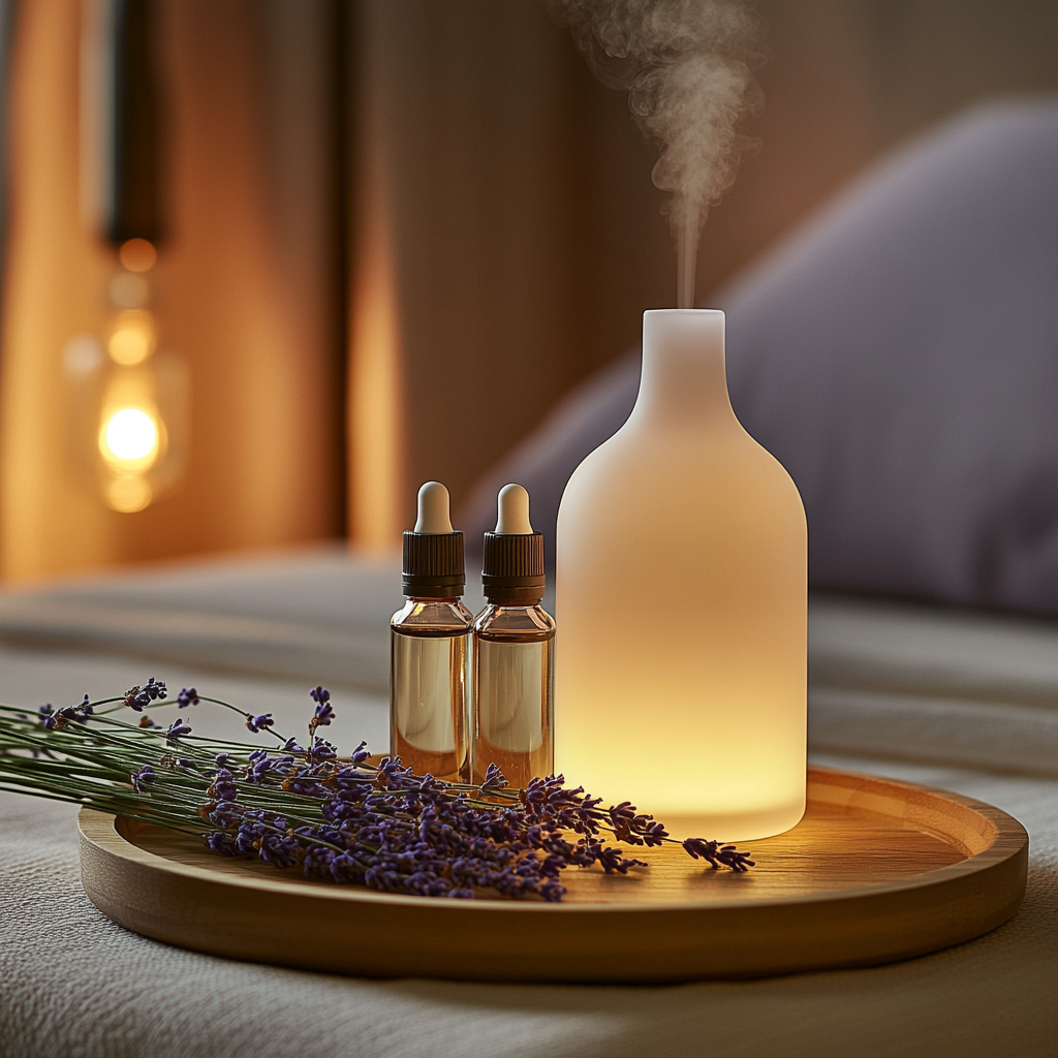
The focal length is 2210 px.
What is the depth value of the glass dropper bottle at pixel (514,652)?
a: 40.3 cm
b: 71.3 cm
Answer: b
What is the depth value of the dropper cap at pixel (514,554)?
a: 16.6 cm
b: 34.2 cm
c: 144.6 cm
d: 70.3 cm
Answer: d
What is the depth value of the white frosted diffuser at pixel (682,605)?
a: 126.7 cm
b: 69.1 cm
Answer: b
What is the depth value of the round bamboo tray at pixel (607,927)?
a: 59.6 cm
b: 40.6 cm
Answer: a
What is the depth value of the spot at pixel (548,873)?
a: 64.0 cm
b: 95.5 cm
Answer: a
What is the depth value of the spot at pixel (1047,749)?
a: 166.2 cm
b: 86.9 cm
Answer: b
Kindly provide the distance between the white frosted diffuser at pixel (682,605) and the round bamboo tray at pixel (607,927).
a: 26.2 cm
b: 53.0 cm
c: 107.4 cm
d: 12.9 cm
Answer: d
